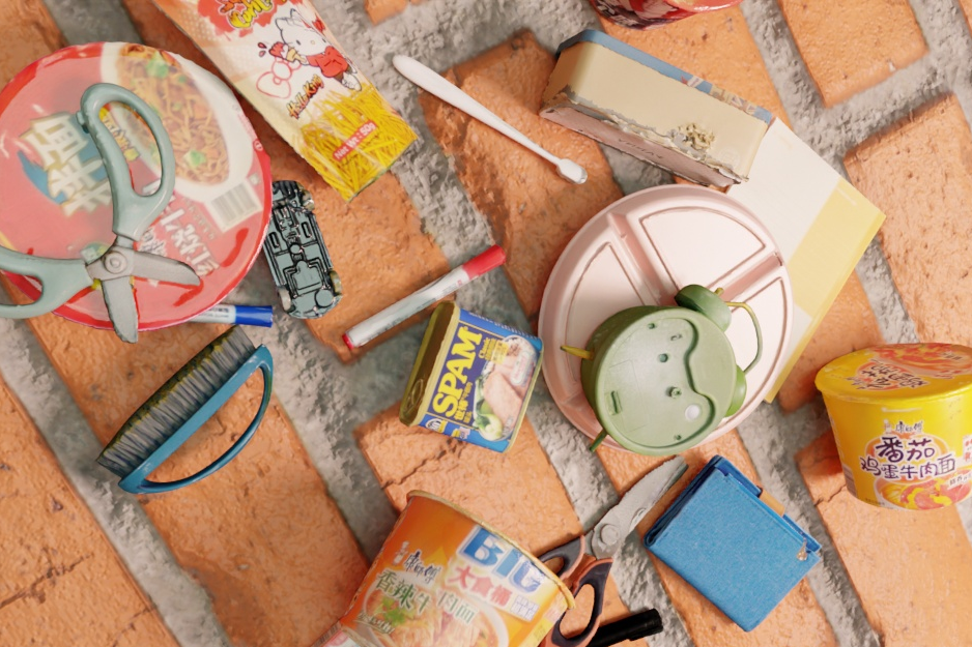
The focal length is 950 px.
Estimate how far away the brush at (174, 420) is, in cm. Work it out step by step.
Edges: (123, 489), (269, 352)
Physical size across the line of sight ≈ 14.6 cm
Apparent size = √((269 − 123)² + (489 − 352)²) = 200 px
Depth = focal length × physical size / apparent size = 950 × 14.6 / 200 = 69.3 cm
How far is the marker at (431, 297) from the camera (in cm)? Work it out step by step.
Edges: (344, 343), (504, 251)
Physical size across the line of sight ≈ 14.5 cm
Apparent size = √((504 − 344)² + (343 − 251)²) = 185 px
Depth = focal length × physical size / apparent size = 950 × 14.5 / 185 = 74.5 cm
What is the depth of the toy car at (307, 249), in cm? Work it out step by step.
Edges: (274, 181), (319, 317)
Physical size across the line of sight ≈ 10.8 cm
Apparent size = √((319 − 274)² + (317 − 181)²) = 143 px
Depth = focal length × physical size / apparent size = 950 × 10.8 / 143 = 71.7 cm
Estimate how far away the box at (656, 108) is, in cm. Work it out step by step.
Edges: (554, 68), (756, 154)
Physical size across the line of sight ≈ 17.4 cm
Apparent size = √((756 − 554)² + (154 − 68)²) = 220 px
Depth = focal length × physical size / apparent size = 950 × 17.4 / 220 = 75.1 cm
